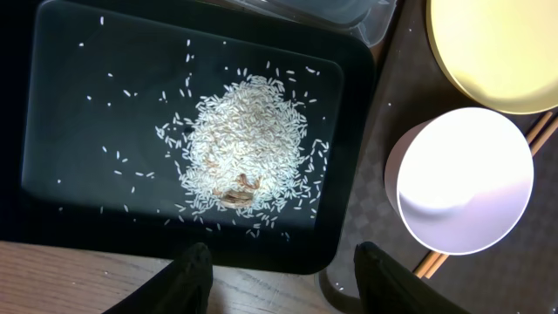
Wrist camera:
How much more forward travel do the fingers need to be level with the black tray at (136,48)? Roughly 16.5 cm
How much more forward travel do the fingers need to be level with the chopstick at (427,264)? Roughly 13.1 cm
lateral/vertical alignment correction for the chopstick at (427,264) Right 14.4 cm and down 14.3 cm
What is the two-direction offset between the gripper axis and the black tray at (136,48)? Left 11.3 cm and up 5.2 cm
